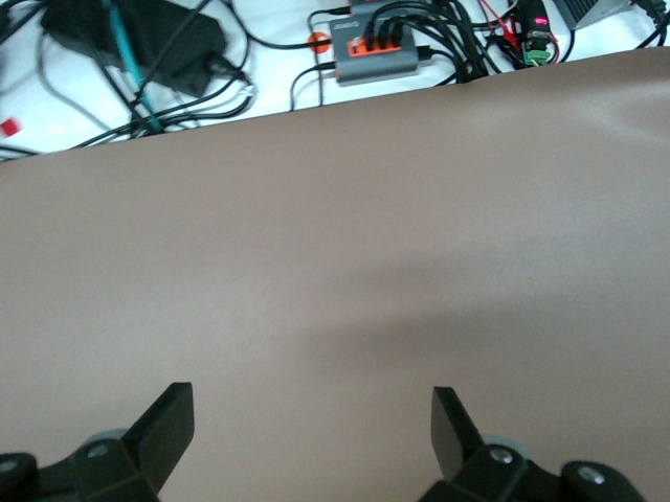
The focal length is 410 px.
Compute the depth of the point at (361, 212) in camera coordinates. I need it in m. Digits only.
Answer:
0.451
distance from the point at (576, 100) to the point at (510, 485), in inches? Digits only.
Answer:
20.1
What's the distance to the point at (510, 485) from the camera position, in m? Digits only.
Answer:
0.093
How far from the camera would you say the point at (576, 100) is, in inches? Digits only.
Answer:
18.7
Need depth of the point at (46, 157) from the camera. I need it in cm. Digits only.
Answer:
44.3
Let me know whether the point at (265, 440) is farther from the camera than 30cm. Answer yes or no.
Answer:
Yes.
